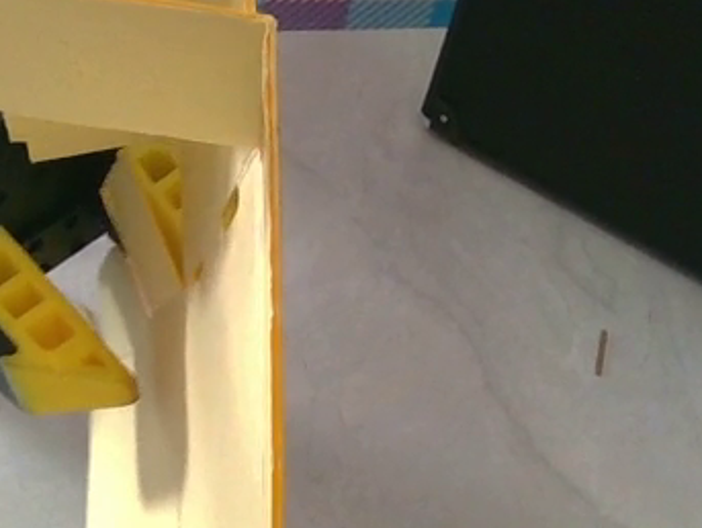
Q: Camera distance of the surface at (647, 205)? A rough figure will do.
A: Approximately 61 cm.
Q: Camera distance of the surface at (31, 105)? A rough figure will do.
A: Approximately 13 cm.
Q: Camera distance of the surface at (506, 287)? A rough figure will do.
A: Approximately 60 cm.
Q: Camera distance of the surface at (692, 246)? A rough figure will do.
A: Approximately 61 cm.
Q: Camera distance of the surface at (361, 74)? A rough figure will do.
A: Approximately 72 cm.
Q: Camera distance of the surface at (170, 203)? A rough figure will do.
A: Approximately 23 cm.
